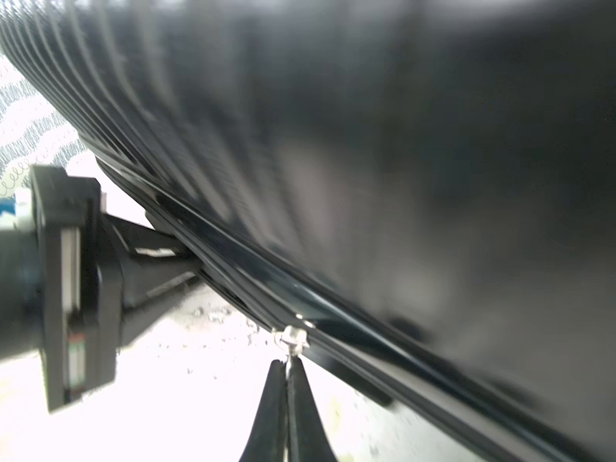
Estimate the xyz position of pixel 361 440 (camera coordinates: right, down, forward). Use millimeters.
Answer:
(32, 120, 166)

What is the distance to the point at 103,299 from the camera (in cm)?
10.8

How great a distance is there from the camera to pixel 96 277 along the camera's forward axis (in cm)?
10.8

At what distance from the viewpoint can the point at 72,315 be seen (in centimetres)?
10.4

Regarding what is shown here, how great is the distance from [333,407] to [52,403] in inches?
6.03

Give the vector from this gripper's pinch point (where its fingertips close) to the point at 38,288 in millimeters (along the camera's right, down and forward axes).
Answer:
(-103, -27, 1)

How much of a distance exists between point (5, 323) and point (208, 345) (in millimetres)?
141

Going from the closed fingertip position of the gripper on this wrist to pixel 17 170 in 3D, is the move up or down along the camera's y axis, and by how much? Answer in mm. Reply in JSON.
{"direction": "up", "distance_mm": 152}

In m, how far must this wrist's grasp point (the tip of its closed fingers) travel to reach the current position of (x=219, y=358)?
0.136

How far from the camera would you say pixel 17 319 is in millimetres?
92

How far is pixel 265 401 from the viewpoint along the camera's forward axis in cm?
7.3

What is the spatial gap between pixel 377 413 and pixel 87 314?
0.172 m

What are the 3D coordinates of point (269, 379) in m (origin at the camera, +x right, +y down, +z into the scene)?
(-0.013, 0.045, 0.083)

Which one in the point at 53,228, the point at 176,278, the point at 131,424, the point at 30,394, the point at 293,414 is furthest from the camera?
the point at 30,394

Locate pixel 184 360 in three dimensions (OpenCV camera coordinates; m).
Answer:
(-0.105, 0.102, 0.210)

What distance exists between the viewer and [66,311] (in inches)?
4.01

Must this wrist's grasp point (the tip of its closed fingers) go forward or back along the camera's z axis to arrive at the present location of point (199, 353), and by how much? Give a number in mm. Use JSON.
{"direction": "forward", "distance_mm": 116}

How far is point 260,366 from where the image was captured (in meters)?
0.197

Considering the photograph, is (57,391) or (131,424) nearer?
(57,391)

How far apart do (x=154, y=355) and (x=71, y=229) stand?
159mm

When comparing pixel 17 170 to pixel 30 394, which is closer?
pixel 30 394

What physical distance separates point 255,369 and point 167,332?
0.094 meters

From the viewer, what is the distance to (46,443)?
194mm

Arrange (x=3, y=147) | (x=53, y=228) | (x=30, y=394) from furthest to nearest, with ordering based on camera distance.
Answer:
(x=3, y=147) > (x=30, y=394) > (x=53, y=228)

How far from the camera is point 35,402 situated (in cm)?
21.5

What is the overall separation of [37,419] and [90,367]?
192 mm

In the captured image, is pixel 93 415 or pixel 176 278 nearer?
pixel 176 278
